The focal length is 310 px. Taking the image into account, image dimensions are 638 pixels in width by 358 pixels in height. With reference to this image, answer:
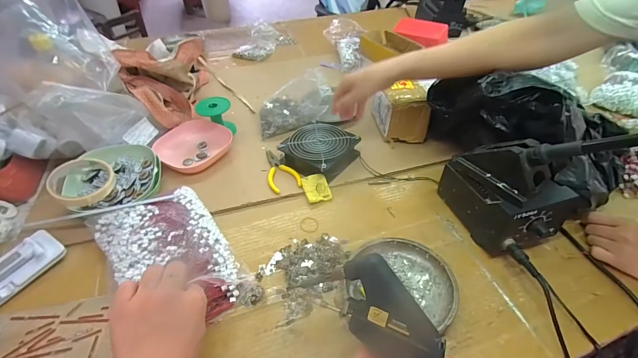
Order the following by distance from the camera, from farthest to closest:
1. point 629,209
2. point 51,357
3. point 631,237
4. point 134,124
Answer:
point 134,124 → point 629,209 → point 631,237 → point 51,357

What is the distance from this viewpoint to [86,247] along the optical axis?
48.2 centimetres

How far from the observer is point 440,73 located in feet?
1.639

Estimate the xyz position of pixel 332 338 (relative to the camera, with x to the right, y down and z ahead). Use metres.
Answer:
(0.017, 0.195, 0.386)

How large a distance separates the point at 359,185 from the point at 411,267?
0.587 ft

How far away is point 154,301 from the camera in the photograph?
31.0 centimetres

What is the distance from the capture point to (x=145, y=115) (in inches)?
24.91

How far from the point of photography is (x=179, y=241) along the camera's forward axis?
43.1 centimetres

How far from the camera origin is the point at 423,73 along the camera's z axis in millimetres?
505

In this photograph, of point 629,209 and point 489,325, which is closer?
point 489,325

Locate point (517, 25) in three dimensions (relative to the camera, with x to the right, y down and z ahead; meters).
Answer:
(0.279, -0.215, 0.437)

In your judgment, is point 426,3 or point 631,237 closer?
point 631,237

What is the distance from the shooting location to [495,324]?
15.39 inches

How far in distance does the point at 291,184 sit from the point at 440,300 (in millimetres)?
299

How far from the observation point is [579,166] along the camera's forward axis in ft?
1.549

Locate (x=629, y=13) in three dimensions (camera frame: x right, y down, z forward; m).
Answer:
(0.390, -0.209, 0.390)

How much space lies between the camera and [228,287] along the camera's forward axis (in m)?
0.419

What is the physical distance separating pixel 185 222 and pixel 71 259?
18.3cm

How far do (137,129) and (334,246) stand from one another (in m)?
0.447

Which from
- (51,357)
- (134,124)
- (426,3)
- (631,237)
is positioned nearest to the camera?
(51,357)

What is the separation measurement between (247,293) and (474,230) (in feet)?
1.128

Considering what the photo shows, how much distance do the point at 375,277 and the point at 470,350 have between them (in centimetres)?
18.6
